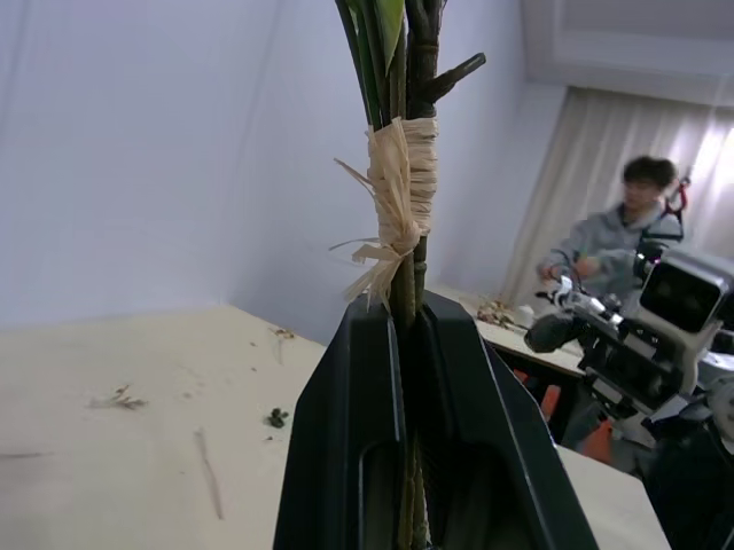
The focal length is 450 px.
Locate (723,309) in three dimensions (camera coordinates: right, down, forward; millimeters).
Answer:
(202, 19, 252)

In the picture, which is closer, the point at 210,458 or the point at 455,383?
the point at 455,383

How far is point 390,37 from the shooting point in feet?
0.245

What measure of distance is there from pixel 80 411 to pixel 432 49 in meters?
0.455

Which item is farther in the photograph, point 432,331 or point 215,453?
point 215,453

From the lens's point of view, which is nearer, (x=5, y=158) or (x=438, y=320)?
(x=438, y=320)

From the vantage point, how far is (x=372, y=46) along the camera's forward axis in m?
0.076

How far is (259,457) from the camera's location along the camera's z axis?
1.411 feet

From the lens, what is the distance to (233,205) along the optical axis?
809 mm

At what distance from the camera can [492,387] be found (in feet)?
0.213

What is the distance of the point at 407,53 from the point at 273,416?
0.483m

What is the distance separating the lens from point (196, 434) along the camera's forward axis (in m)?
0.430

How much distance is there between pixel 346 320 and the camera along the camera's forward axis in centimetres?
7.8

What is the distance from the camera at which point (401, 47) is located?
0.249 feet

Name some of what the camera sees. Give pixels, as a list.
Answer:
- raffia tie (401,183)

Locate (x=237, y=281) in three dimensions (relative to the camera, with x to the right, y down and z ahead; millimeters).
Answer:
(-251, 9, 881)

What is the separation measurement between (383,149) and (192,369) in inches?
20.91
